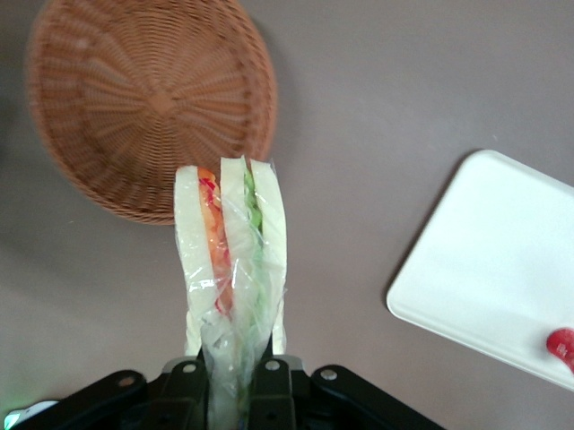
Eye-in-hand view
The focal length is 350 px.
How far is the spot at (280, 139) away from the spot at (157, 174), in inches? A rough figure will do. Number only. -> 7
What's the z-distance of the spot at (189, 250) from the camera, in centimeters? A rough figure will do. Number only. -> 14
